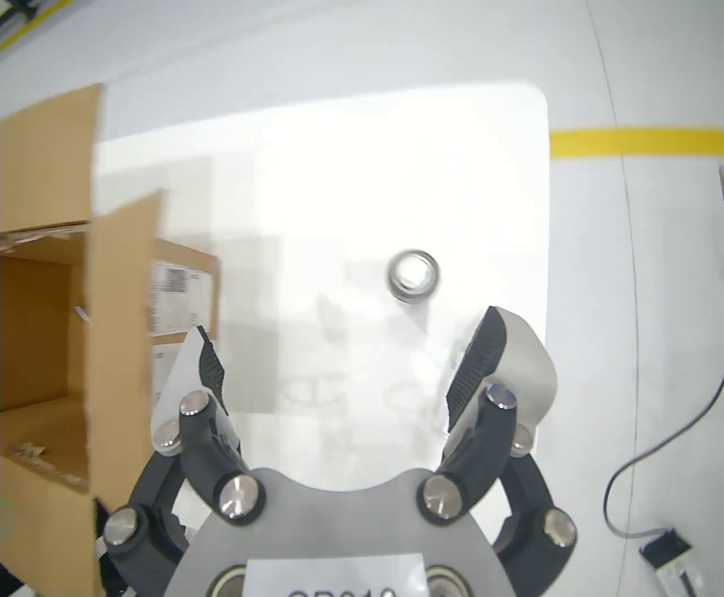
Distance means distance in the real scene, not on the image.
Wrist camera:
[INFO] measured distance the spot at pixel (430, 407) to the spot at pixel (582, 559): 914 mm
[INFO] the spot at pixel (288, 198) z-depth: 356 mm
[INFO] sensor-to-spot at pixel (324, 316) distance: 340 mm
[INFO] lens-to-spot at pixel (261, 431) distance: 354 mm
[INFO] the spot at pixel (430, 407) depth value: 307 mm
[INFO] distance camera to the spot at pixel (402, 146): 325 mm
